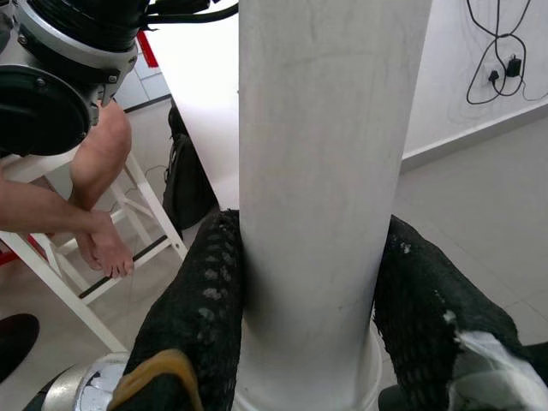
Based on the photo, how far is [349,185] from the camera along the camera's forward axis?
2.50 inches

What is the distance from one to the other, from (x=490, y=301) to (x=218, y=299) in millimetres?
48

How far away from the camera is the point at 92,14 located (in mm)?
180

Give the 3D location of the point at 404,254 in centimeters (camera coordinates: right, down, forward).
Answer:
(2.7, 1.1, 7.2)

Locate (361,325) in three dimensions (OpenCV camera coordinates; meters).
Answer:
(0.020, 0.029, 0.081)

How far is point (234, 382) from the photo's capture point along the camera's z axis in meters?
0.065

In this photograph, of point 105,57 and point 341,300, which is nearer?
point 341,300

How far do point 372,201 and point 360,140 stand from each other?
13mm

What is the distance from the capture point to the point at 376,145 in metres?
0.062

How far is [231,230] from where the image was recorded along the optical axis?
8.2 centimetres

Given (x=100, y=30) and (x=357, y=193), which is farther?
(x=100, y=30)

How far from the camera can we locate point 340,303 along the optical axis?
75mm

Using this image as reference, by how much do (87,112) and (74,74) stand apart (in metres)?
0.024

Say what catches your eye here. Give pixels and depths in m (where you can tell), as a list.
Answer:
- white cylindrical plastic table leg (325,171): 0.062 m
- white stool (153,213)

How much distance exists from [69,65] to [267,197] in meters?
0.189

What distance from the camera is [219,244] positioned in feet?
0.249

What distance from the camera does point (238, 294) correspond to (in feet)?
0.236
